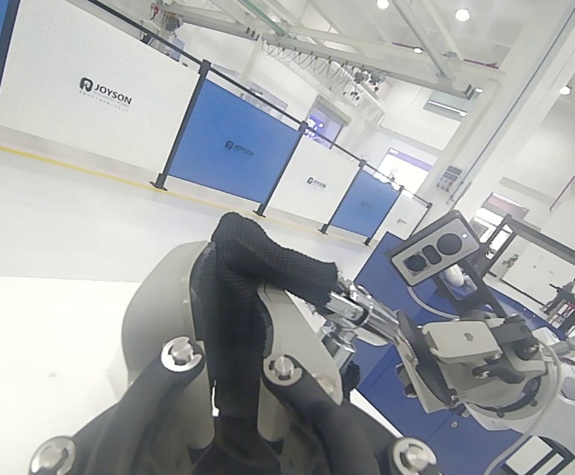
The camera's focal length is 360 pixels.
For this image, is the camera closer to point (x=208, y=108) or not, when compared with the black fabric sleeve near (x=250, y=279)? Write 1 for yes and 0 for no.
0
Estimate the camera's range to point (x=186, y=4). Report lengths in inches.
249.1
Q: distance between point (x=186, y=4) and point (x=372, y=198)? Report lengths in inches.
185.1
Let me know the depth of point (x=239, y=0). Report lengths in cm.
633.2
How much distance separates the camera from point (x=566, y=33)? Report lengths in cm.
445.6
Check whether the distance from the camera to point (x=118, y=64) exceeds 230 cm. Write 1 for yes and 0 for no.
1
